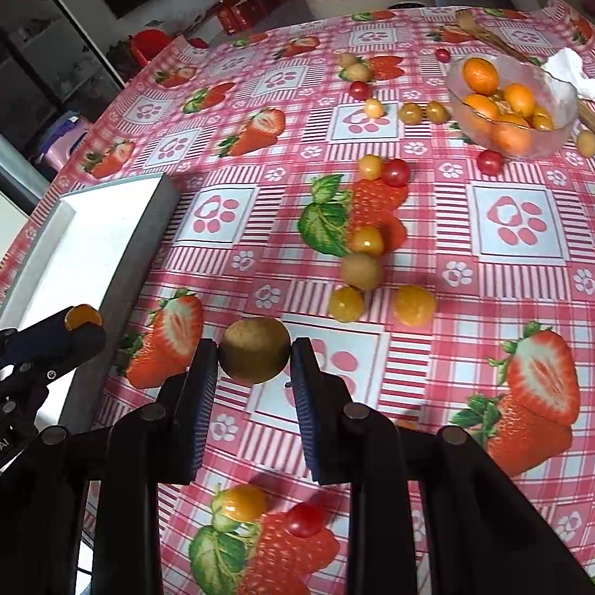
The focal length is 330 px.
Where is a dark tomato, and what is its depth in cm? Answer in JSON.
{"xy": [303, 521], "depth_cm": 12.8}
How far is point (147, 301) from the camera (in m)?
0.28
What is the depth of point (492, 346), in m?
0.15
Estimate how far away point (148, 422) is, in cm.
7.2
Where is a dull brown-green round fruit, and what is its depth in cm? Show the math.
Location: (255, 346)
Endpoints: (254, 318), (254, 384)
Apparent size = 384 − 318 = 66 px
Actual size ≈ 2.4 cm
Distance from the camera = focal length × actual size / apparent size = 330 × 2.4 / 66 = 12.0 cm
